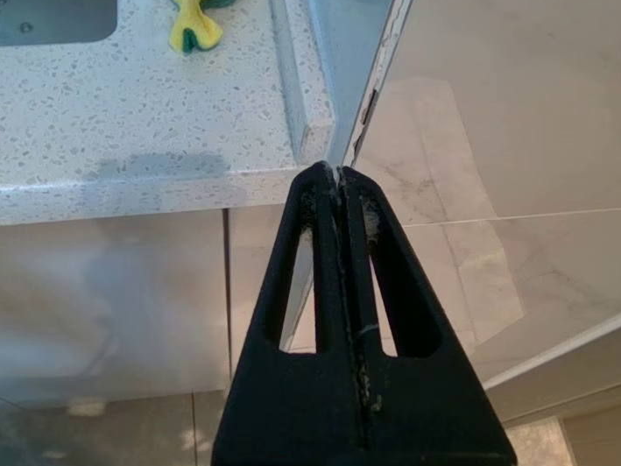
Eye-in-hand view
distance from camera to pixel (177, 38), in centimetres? about 32.5 centimetres
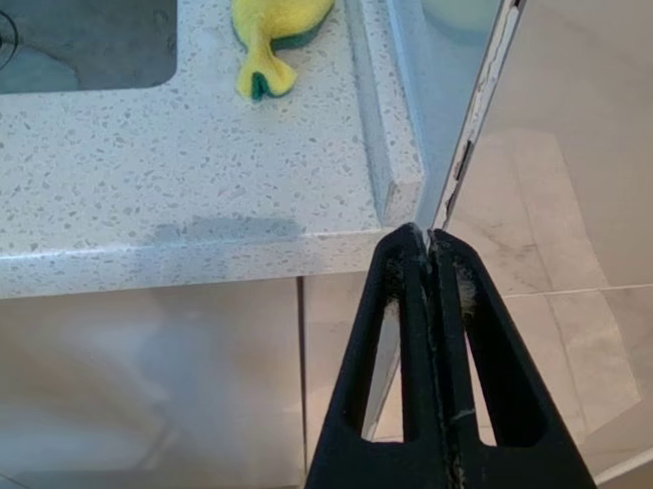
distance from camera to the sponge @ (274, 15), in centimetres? about 35.5 centimetres
